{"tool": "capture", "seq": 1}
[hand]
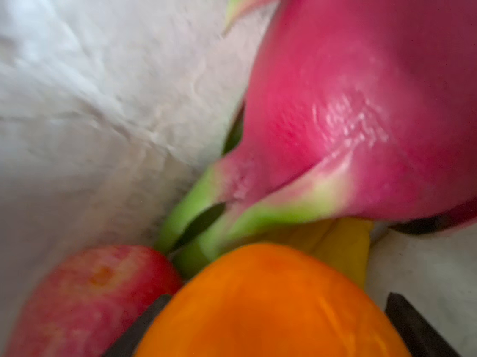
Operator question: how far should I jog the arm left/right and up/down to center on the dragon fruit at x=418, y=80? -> Translate 0.028 metres right and 0.074 metres up.
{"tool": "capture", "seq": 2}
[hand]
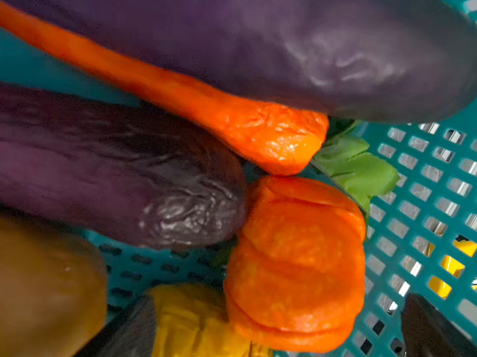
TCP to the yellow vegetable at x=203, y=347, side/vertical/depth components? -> 0.028 metres left, 0.028 metres down and 0.005 metres forward to get there.
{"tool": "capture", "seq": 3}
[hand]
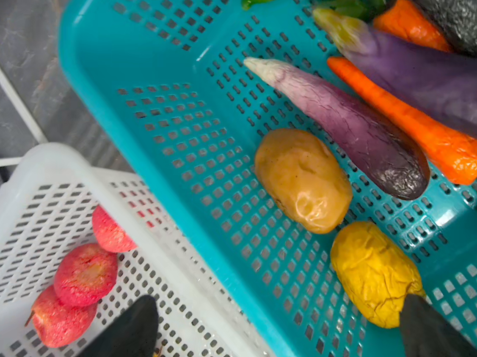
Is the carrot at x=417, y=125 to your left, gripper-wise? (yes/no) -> No.
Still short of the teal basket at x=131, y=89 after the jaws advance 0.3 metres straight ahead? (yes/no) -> No.
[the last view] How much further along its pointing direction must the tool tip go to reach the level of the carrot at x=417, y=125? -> 0.128 metres.
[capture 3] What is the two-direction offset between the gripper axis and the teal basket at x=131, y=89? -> That's 0.105 metres left and 0.030 metres up.
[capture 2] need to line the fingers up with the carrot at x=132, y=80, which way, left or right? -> The answer is left.
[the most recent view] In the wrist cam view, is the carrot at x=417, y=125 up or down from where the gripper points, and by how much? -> Go 0.009 metres up.
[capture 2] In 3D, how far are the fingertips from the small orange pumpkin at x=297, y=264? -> 0.016 metres, roughly.
